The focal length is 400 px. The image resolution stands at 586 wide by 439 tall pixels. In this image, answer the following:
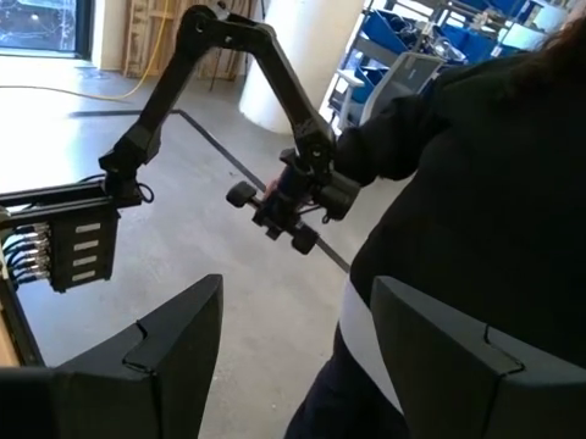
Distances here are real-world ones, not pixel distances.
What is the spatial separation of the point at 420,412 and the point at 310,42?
10.823ft

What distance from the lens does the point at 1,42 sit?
284.0 centimetres

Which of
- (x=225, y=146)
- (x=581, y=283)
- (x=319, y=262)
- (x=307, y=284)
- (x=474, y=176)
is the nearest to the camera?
(x=581, y=283)

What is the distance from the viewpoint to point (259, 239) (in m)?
2.23

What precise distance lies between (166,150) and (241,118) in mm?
994

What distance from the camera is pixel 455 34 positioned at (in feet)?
11.69

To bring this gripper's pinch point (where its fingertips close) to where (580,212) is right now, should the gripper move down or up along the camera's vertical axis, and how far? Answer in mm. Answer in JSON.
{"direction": "up", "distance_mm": 28}

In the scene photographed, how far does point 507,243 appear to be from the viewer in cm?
51.4

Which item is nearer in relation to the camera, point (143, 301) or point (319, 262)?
point (143, 301)

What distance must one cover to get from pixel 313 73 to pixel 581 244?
301.6cm

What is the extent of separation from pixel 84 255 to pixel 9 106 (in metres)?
2.28

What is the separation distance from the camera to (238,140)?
3106 millimetres

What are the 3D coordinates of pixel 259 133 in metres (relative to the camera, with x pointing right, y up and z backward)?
(-0.290, 0.727, -3.342)

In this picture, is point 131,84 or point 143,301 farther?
point 131,84

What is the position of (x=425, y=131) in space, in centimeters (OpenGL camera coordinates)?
(20.1, 13.5, -62.3)

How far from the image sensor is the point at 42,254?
69.2 cm

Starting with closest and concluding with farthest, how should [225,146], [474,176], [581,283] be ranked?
1. [581,283]
2. [474,176]
3. [225,146]

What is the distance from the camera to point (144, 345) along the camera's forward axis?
6.3 centimetres

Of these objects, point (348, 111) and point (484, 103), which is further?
point (348, 111)

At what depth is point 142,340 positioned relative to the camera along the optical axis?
0.07m

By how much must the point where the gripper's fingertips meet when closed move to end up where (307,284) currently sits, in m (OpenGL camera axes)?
(0.068, -0.320, -1.964)

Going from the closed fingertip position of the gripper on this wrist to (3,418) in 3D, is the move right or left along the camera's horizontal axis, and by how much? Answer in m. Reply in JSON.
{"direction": "left", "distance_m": 0.028}

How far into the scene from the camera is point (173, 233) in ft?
6.62

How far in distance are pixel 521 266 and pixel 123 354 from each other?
54.2 cm

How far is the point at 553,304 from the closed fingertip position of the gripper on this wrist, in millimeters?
498

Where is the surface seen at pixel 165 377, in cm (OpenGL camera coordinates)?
(-2.0, -2.5, -6.1)

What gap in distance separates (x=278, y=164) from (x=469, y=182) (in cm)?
254.1
